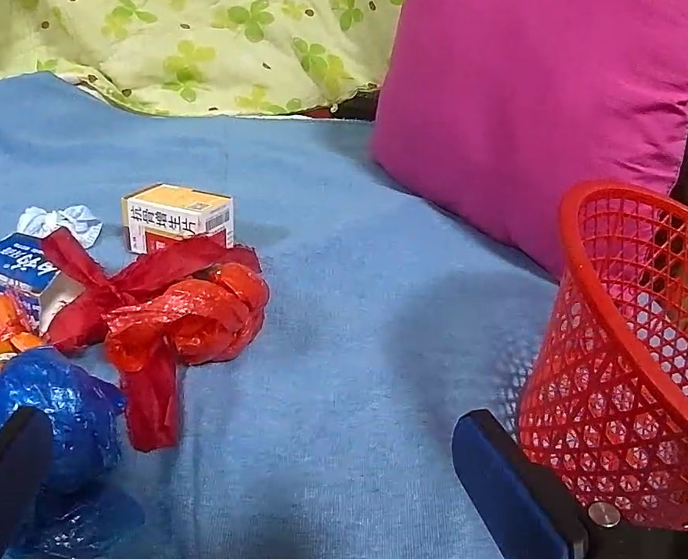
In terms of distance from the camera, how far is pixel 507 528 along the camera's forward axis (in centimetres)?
8.5

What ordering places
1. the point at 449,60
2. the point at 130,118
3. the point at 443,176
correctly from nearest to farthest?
the point at 449,60 < the point at 443,176 < the point at 130,118

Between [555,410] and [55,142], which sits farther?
[55,142]

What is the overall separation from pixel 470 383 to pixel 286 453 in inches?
5.36

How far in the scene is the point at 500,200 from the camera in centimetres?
43.9

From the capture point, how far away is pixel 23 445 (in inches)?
3.17

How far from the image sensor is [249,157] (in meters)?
0.57

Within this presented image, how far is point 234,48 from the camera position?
0.85 m

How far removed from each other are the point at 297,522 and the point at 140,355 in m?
0.12

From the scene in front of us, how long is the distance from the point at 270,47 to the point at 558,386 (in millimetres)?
855

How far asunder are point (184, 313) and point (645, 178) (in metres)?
0.37

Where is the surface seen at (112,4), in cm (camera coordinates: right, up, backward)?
(-43.4, 55.3, -76.2)

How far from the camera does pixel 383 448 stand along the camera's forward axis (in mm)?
263

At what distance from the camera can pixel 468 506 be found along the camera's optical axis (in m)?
0.24

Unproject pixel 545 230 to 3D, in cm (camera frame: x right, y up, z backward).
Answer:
(18.6, 4.3, -41.4)

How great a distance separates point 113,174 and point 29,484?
501mm

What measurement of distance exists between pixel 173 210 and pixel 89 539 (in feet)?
0.80

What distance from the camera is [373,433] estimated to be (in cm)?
27.0

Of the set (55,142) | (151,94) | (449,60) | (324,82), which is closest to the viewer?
(449,60)

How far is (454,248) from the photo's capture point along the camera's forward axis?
0.46 metres

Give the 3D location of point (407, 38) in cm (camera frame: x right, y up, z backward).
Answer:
(8.1, 26.6, -49.2)

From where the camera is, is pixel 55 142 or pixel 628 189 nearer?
pixel 628 189

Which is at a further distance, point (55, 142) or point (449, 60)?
point (55, 142)
